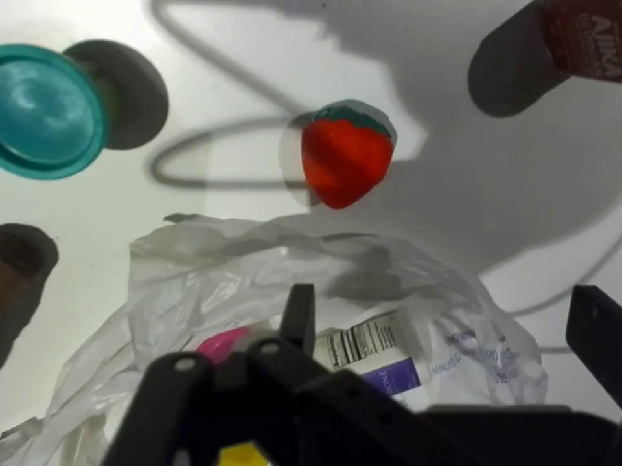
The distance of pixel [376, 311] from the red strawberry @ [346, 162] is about 107 mm.
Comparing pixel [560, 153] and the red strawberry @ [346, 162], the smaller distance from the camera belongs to the red strawberry @ [346, 162].
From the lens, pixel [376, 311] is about 287 mm away.
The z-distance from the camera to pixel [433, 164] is 272 mm.
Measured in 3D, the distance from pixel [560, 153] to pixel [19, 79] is 275 mm.
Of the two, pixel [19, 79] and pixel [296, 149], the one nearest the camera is pixel [19, 79].
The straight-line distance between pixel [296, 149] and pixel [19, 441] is 233 mm.
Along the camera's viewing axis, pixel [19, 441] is 292 mm out.
